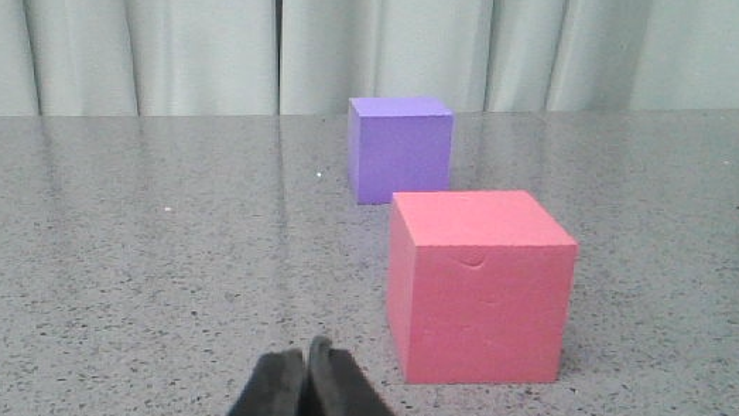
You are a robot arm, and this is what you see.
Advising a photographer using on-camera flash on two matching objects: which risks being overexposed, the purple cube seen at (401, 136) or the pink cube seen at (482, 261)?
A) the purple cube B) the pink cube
B
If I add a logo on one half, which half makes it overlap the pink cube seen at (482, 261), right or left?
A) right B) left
A
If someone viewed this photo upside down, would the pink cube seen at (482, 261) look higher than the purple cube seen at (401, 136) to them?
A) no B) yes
B
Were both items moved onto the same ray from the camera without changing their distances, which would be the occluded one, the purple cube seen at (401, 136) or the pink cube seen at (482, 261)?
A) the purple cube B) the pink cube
A
